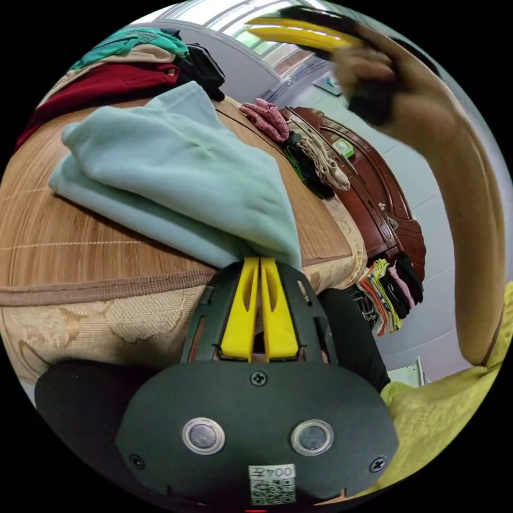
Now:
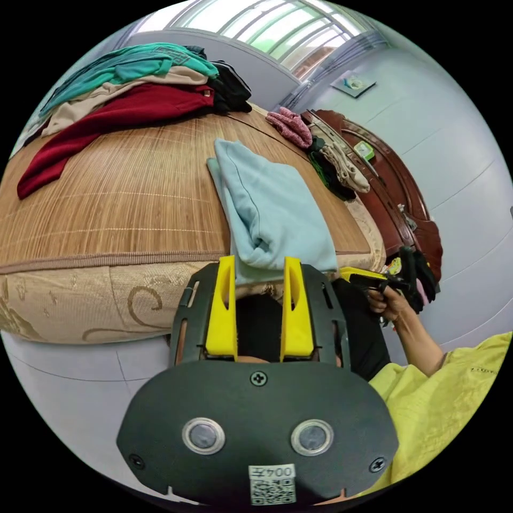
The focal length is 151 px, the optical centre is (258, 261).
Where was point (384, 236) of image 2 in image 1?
[365, 236]
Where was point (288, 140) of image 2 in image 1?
[262, 132]
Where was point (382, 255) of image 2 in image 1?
[363, 256]
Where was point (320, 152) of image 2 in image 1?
[297, 146]
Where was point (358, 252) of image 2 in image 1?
[342, 256]
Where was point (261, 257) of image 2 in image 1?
moved
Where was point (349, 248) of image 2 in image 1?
[333, 252]
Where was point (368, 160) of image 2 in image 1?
[347, 158]
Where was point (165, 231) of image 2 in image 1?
[44, 248]
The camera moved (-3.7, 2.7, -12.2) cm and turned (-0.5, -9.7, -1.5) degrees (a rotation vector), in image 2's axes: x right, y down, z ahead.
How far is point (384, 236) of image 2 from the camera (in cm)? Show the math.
In image 1: (365, 236)
Lens distortion: too large to triangulate
Estimated depth ≈ 90.2 cm
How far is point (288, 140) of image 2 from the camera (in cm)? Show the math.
In image 1: (262, 132)
Lens distortion: too large to triangulate
Estimated depth ≈ 86.5 cm
